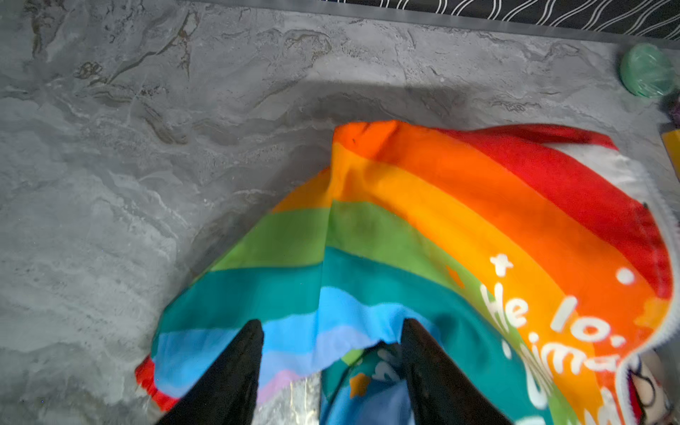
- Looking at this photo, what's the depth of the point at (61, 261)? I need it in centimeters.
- That's 20.5cm.
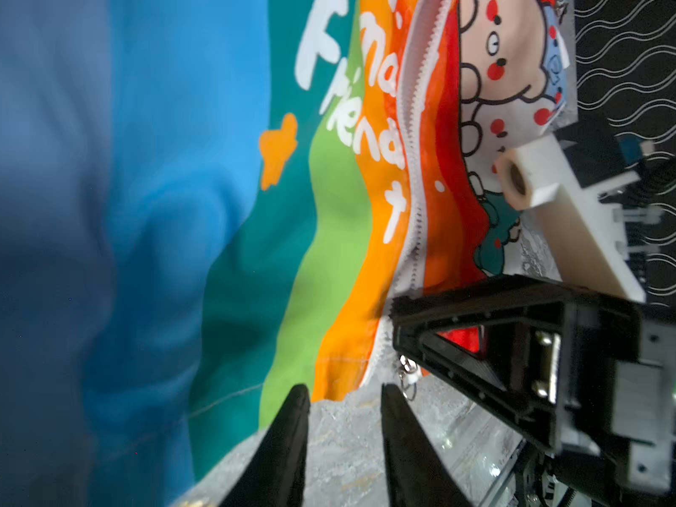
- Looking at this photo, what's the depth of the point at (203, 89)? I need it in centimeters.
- That's 6.9cm.
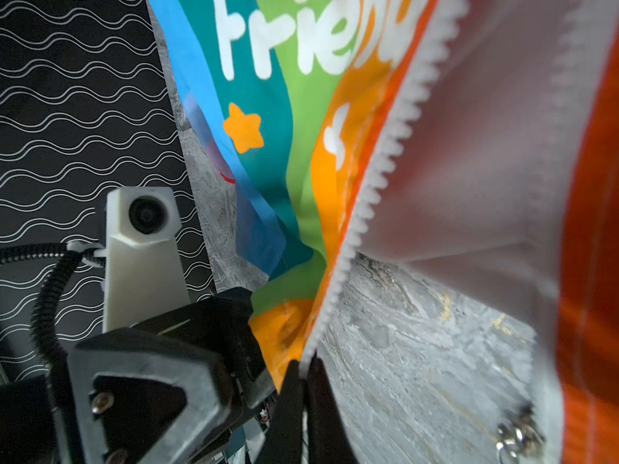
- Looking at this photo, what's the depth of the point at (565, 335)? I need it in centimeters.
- That's 7.8cm.
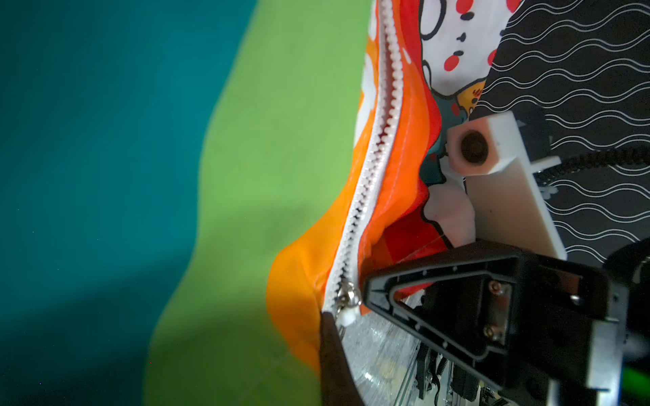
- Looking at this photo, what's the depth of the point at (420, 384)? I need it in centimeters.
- That's 30.9cm.
